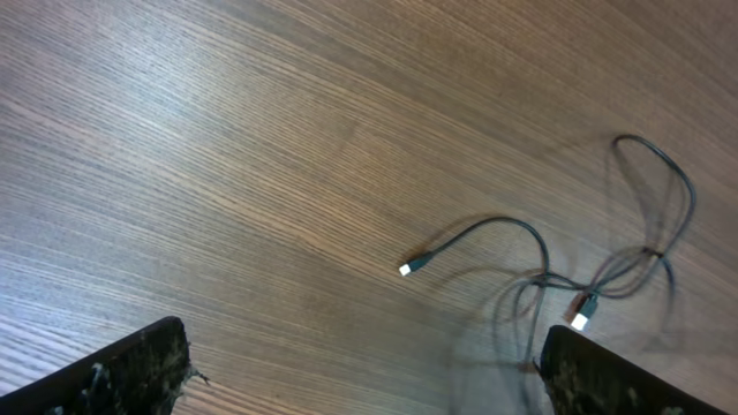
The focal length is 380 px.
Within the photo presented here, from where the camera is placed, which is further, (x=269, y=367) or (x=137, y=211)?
(x=269, y=367)

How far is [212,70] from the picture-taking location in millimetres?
249

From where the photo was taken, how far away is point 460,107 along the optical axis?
0.288m

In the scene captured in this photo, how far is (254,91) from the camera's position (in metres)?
0.256

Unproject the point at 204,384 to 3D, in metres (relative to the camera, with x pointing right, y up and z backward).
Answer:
(-0.124, -0.132, -0.278)

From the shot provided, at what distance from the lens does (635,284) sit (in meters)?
0.349

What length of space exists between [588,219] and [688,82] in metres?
0.152

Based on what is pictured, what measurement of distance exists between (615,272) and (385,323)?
220mm

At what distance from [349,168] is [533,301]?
0.656 feet

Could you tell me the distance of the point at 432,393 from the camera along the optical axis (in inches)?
12.61

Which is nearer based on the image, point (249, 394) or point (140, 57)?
point (140, 57)

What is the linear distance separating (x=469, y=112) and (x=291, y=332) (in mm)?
219

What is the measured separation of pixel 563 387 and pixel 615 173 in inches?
11.96

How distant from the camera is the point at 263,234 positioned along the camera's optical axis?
271 mm

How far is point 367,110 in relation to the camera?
0.274m

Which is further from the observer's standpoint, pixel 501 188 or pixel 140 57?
pixel 501 188

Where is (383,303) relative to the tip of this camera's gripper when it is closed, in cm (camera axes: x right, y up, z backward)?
(1.1, -4.2, -20.3)

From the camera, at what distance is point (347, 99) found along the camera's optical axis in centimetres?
27.0

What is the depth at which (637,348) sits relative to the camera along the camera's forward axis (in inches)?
14.22

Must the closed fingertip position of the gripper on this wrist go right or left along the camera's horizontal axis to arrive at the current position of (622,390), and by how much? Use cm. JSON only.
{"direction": "right", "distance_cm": 4.6}

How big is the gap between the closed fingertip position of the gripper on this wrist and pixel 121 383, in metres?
0.053

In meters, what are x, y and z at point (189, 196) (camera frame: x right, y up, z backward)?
(-0.125, 0.008, -0.257)

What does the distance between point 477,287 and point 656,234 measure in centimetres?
18.5

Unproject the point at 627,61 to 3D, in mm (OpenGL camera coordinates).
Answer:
(217, 124, -313)

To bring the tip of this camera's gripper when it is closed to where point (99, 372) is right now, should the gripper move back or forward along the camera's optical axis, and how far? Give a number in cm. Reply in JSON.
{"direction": "back", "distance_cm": 3.0}
